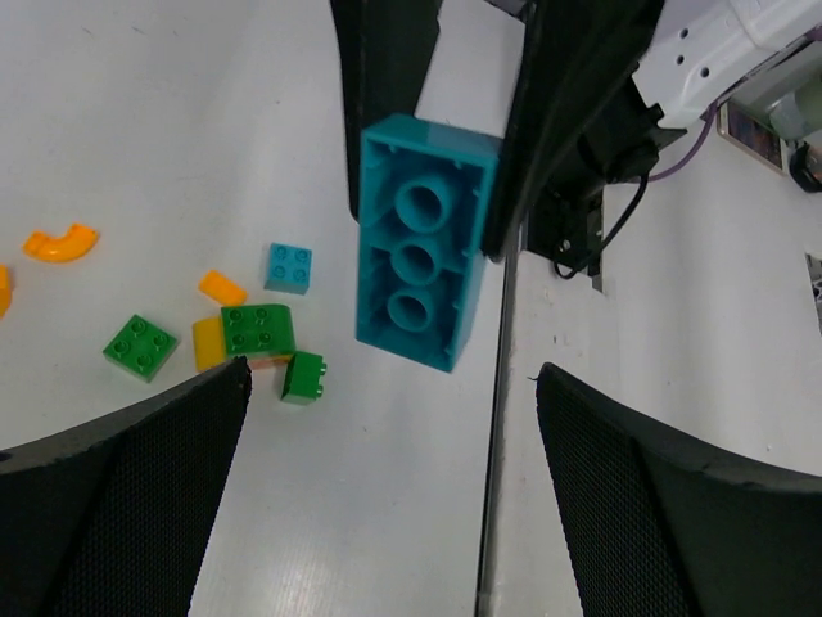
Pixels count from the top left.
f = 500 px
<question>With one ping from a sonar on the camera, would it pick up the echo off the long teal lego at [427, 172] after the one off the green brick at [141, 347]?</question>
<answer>no</answer>
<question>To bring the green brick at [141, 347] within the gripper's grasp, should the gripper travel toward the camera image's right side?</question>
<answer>no</answer>
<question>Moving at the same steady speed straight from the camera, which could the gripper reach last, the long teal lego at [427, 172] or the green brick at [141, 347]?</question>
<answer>the green brick</answer>
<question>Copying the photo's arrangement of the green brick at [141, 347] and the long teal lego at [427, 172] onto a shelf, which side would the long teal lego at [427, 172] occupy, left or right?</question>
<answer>right</answer>
